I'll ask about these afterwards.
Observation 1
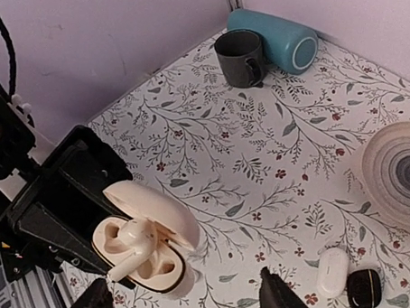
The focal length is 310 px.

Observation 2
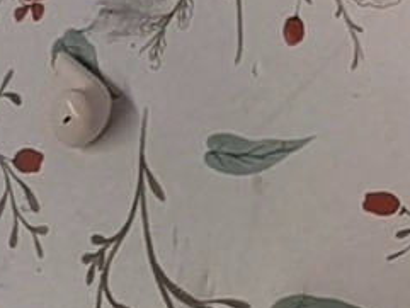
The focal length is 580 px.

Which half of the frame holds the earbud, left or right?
Left.

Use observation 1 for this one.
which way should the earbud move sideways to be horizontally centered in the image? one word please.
Right.

